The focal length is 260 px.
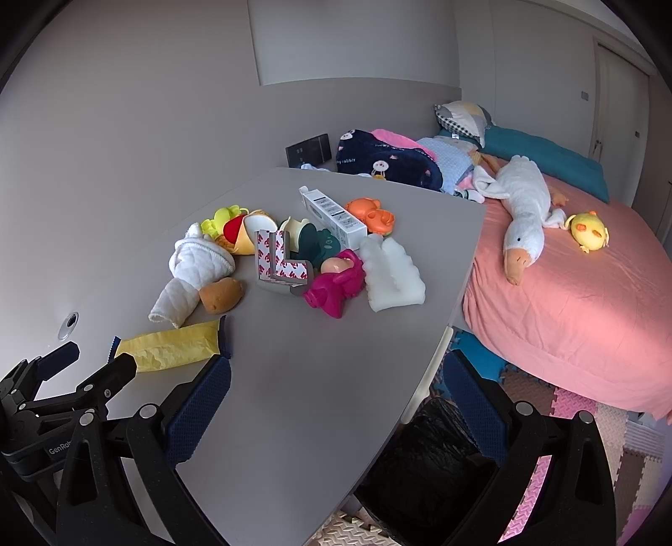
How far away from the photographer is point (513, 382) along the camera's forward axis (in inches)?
31.90

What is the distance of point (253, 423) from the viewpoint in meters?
0.166

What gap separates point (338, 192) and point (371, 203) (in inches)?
4.68

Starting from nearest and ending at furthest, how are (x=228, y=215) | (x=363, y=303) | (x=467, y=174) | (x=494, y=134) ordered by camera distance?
(x=363, y=303) → (x=228, y=215) → (x=467, y=174) → (x=494, y=134)

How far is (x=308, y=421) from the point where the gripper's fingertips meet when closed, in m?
0.076

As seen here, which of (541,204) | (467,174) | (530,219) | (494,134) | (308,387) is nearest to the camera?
(308,387)

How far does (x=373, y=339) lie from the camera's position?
0.213 meters

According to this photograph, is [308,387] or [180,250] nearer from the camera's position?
[308,387]

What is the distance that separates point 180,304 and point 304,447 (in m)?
0.181

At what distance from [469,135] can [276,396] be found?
188.0cm

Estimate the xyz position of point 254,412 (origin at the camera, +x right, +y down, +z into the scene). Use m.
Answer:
(-0.063, 0.099, 0.173)

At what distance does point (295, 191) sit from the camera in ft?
1.485

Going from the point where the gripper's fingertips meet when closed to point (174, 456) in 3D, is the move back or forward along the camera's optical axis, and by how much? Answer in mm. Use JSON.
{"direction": "back", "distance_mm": 75}

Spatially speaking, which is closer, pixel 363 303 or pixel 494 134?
pixel 363 303

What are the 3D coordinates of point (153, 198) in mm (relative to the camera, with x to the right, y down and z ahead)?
(-342, -159, 375)

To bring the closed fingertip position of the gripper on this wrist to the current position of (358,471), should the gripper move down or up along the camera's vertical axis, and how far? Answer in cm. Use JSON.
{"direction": "down", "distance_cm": 8.8}

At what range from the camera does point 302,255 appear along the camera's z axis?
0.892 ft

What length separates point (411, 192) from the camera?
40.5 centimetres

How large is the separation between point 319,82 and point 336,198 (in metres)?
0.462

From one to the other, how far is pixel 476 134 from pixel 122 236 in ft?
6.258

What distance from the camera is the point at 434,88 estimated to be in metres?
1.269

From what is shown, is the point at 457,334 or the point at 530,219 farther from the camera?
the point at 457,334

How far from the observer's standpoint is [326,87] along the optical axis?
0.598 m

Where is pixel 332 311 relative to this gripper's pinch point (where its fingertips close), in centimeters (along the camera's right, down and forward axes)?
(-0.5, -1.1, 9.7)

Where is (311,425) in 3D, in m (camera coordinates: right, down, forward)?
(-0.018, 0.102, 0.164)

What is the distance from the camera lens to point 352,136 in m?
0.648

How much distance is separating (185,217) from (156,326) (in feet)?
0.957
